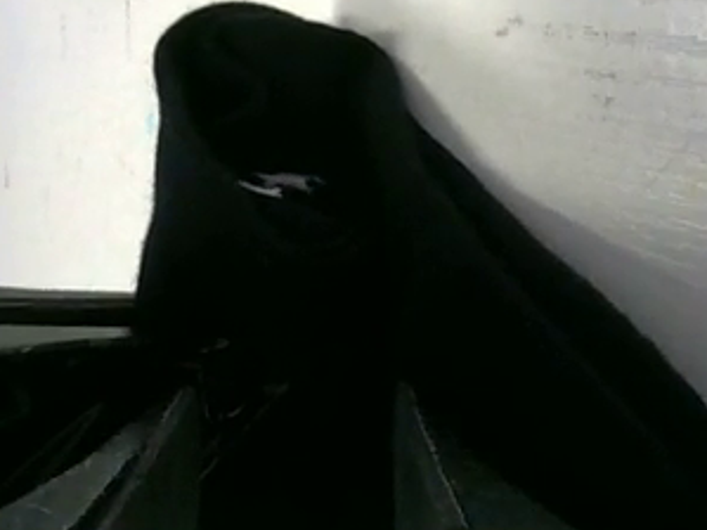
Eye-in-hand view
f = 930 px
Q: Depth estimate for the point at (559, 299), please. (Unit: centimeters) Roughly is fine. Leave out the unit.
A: 13
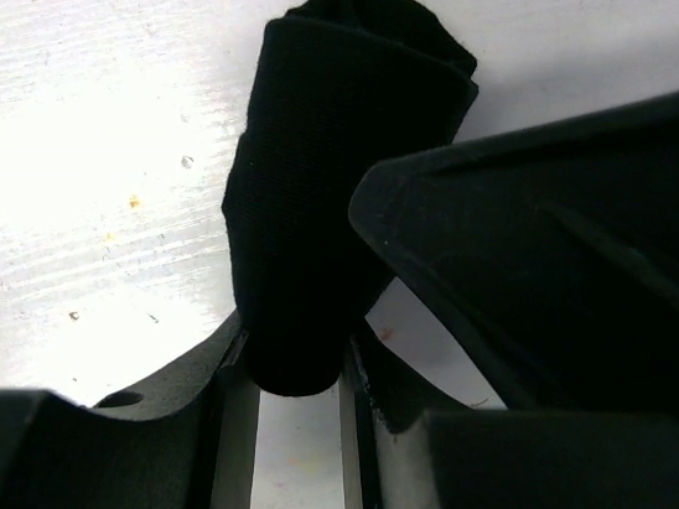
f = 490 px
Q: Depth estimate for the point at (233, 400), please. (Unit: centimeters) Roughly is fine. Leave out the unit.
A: 9
